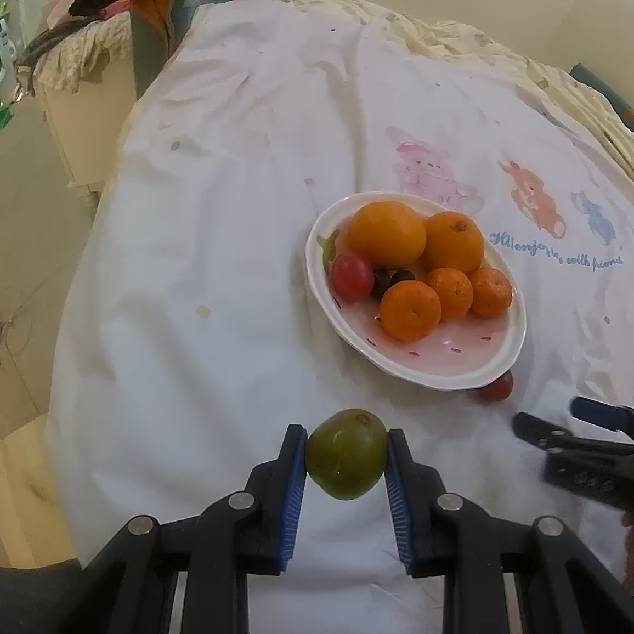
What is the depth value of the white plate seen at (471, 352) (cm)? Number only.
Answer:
26.5
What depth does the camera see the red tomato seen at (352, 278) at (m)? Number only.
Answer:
0.239
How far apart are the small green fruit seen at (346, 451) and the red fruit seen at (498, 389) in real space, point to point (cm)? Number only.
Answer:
18.3
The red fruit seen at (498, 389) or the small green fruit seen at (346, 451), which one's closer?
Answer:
small green fruit
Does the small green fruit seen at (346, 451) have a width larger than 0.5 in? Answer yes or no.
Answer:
yes
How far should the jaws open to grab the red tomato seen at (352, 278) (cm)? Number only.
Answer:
3.2
